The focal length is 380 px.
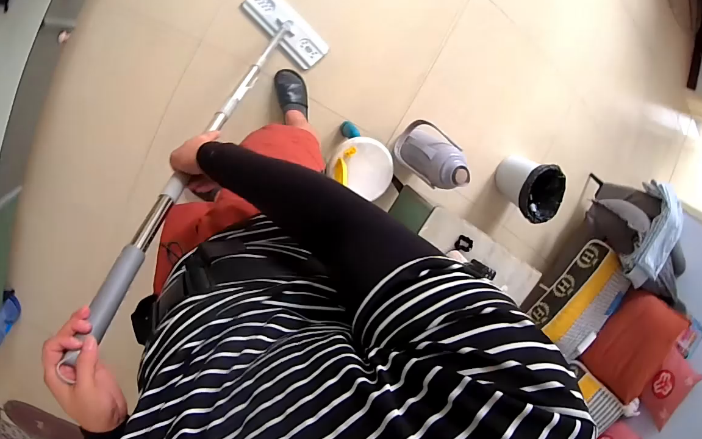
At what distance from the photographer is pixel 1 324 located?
40.51 inches

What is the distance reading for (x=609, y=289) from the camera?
4.886 ft

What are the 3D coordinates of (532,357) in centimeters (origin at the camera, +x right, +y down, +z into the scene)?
(10.5, 7.5, 18.2)

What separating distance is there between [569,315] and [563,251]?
1.093 feet

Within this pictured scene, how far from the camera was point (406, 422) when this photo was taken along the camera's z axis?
0.589 ft

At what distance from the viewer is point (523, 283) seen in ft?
4.392

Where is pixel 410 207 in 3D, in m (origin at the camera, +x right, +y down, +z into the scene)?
(0.192, -0.039, 1.201)

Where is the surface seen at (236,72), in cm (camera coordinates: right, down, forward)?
(-36.2, -49.0, 113.2)

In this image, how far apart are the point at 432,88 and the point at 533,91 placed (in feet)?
1.757

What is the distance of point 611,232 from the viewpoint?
1.461 m

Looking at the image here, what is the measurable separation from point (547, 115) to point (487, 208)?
1.745ft

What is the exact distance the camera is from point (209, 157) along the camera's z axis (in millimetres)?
476

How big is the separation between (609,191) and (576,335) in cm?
71.4

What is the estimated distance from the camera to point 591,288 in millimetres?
1490

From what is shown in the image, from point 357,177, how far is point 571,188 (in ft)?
4.171

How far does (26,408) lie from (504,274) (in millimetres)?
2635

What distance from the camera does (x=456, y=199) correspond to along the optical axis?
154.0 cm

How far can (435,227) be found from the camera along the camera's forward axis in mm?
1090
